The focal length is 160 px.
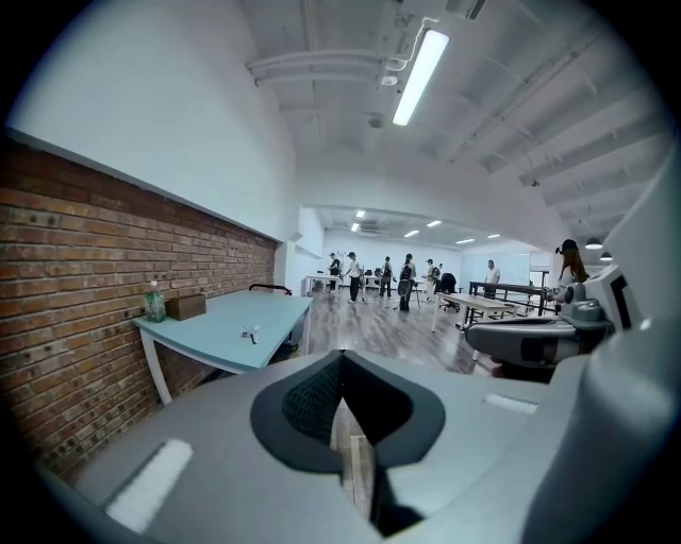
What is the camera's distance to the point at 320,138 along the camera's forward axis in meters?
2.080

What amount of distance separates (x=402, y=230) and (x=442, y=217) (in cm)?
257.9

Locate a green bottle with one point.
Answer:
(155, 304)

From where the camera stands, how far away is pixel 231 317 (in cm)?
80.7

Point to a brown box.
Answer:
[186,306]

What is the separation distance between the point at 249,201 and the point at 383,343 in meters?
2.454

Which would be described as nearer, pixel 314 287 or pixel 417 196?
pixel 417 196

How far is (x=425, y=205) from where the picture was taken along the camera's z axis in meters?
2.548

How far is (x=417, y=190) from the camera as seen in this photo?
2.523 m

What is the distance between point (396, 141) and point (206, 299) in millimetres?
3442

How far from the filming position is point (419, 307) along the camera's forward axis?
435.3 centimetres

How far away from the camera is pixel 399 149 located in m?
2.453

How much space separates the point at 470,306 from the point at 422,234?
3.775m

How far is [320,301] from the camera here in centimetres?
458.0

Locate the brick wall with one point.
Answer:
(63, 318)

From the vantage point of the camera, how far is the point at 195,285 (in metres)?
0.922

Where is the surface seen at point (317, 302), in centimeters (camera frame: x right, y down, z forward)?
(-62.6, 85.4, 448.0)

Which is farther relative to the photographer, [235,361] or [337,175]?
[337,175]

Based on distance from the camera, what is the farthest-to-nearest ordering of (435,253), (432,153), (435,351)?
(435,253) > (432,153) > (435,351)

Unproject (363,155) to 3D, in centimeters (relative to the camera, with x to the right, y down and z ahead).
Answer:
(42.3, -209.0, 246.6)
